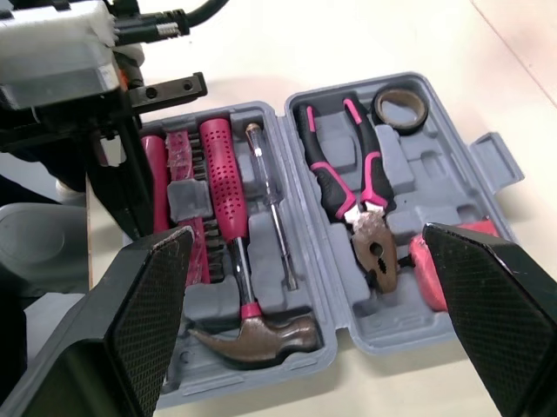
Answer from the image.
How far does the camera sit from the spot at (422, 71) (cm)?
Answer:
~29.6 cm
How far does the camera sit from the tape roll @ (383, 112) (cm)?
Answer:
~27.0 cm
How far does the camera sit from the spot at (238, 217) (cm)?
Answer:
~23.0 cm
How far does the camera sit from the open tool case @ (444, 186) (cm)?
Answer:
~23.9 cm
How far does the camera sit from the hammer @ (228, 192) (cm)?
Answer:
~23.8 cm
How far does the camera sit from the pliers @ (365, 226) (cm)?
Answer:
~22.3 cm
